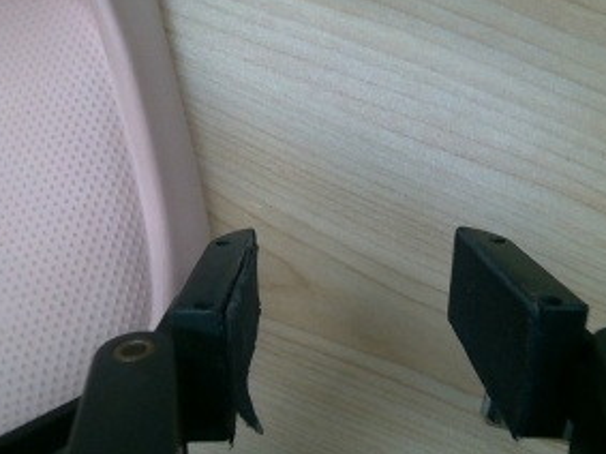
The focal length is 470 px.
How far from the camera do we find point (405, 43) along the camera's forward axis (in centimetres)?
14.7

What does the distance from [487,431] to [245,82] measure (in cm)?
12.7

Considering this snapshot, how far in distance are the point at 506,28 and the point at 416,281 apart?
8.7 cm

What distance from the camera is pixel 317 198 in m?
0.141

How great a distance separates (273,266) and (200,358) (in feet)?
0.224

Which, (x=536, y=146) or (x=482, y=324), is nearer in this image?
(x=482, y=324)

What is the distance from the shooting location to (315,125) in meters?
0.144

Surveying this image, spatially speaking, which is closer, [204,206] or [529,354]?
[529,354]

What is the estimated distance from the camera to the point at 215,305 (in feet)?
0.234

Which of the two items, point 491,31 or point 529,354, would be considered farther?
point 491,31

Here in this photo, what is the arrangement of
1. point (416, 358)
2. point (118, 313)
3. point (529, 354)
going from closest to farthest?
point (529, 354) → point (118, 313) → point (416, 358)

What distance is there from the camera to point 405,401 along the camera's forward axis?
0.133m

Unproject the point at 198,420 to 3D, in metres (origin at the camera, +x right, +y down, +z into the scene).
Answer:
(-0.016, 0.030, 0.072)

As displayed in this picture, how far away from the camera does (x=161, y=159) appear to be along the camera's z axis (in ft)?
0.399

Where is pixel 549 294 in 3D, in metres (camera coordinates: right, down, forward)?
(0.039, 0.011, 0.072)

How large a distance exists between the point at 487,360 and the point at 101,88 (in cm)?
10.7

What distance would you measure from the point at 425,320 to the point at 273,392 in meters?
0.049

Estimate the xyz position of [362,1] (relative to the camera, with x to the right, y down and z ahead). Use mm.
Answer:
(19, -73, 149)

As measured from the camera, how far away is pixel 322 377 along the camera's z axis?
134 millimetres

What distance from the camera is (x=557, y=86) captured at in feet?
0.479

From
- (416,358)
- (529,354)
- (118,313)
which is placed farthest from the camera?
(416,358)

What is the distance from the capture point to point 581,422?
2.67 inches
